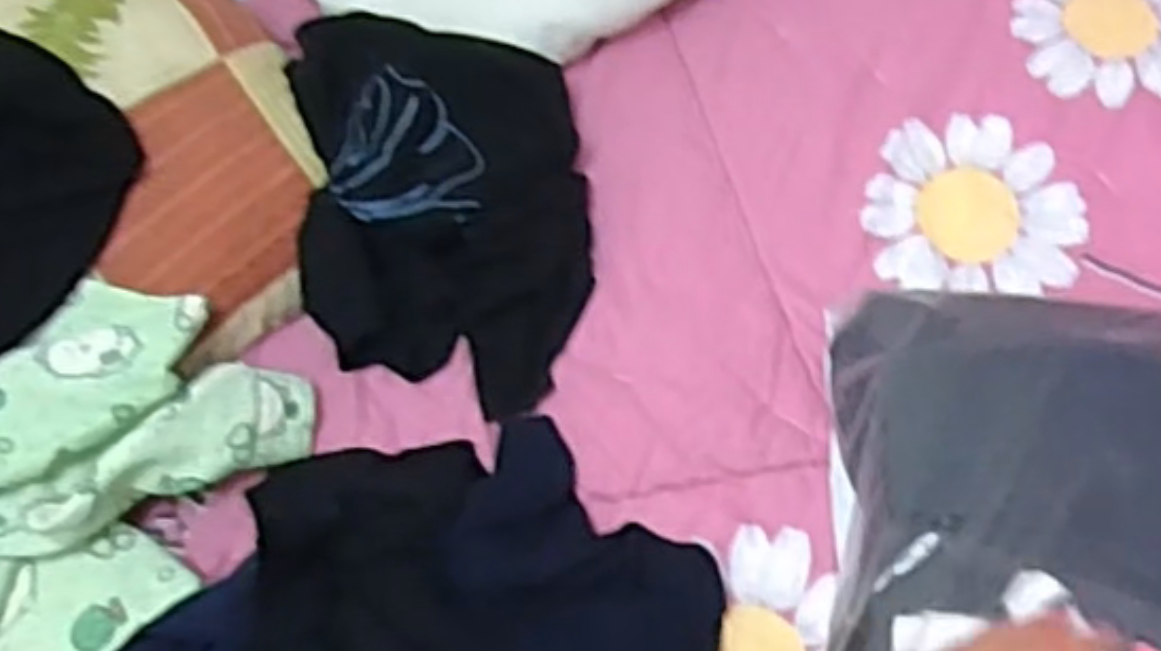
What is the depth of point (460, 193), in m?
0.89
